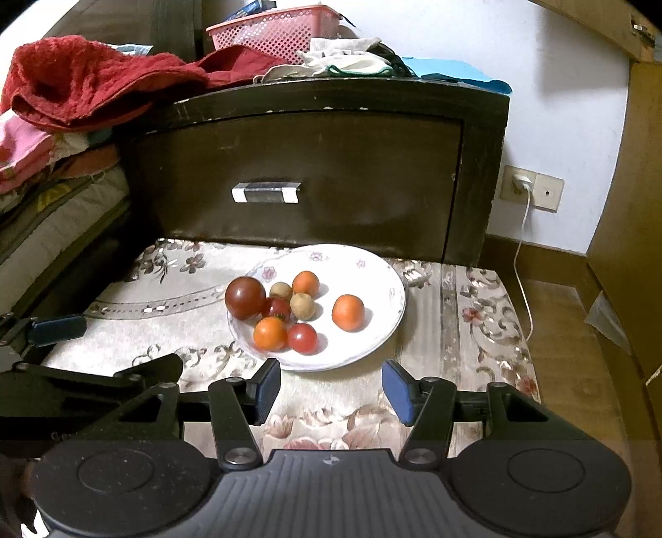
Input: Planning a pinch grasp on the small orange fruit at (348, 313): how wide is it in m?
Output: 0.030
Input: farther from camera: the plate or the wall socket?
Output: wall socket
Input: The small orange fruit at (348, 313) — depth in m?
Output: 0.281
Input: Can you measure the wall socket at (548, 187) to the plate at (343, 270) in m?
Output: 0.608
